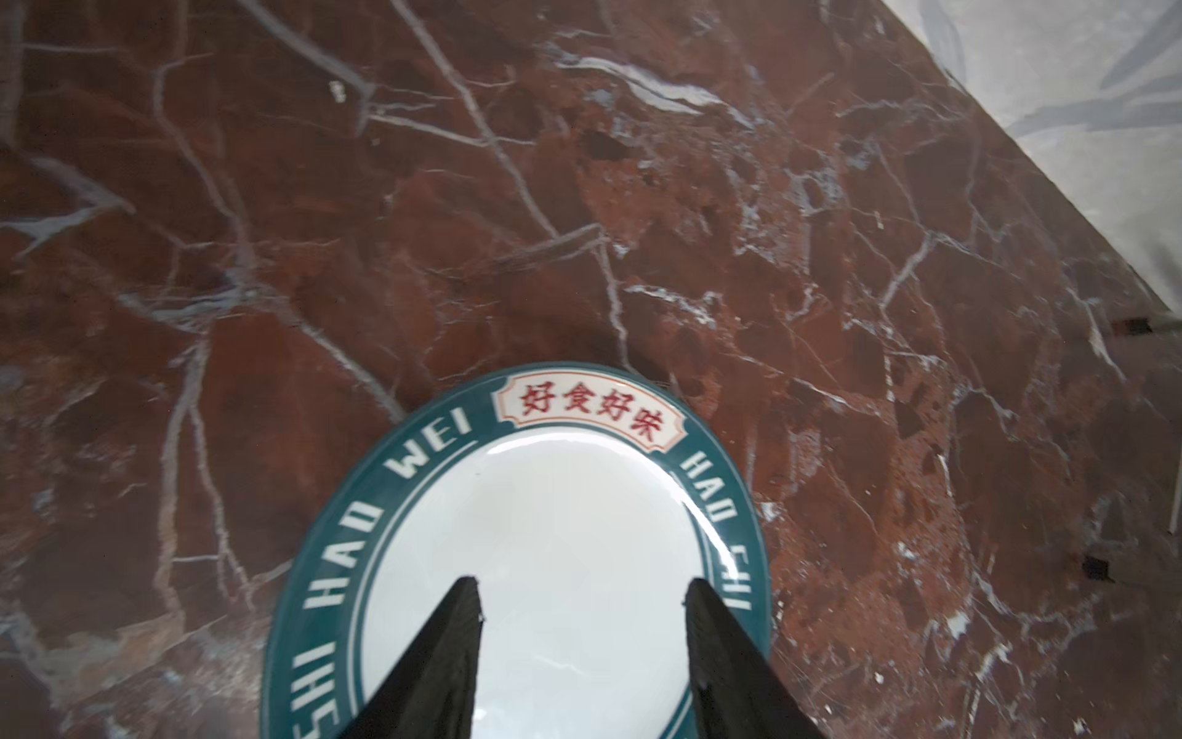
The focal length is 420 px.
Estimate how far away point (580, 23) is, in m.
0.219
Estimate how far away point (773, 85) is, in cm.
26.3
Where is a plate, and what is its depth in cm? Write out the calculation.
Pixel: (556, 483)
Edge pixels: (301, 551), (764, 551)
Apparent size = 764 − 301 = 463 px
Actual size ≈ 19.2 cm
Depth = focal length × actual size ÷ apparent size = 420 × 19.2 ÷ 463 = 17.4 cm
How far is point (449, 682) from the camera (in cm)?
7.5
